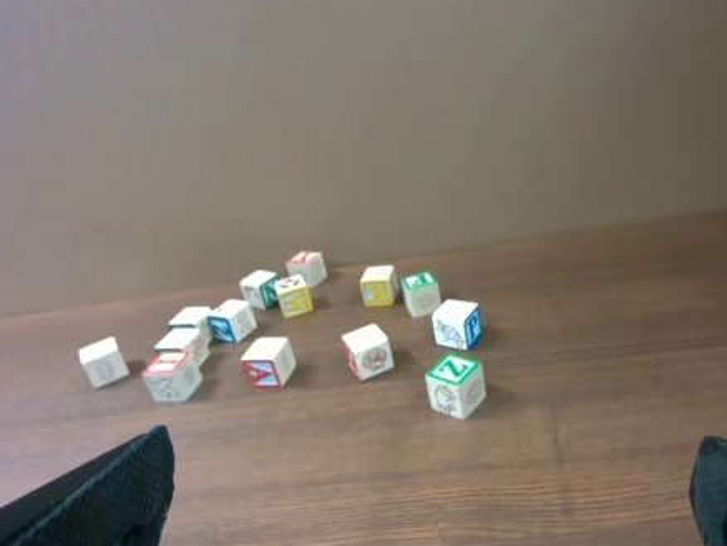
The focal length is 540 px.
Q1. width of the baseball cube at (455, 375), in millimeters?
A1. Side to side, the width of the baseball cube at (455, 375) is about 45 mm.

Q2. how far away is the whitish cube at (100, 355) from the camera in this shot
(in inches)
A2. From where the picture was taken, the whitish cube at (100, 355) is about 18.7 in away.

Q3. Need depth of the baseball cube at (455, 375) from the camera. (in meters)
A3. The distance from the camera to the baseball cube at (455, 375) is 0.372 m.

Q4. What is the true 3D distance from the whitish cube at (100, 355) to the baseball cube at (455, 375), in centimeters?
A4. The whitish cube at (100, 355) and the baseball cube at (455, 375) sit about 32.7 cm from each other.

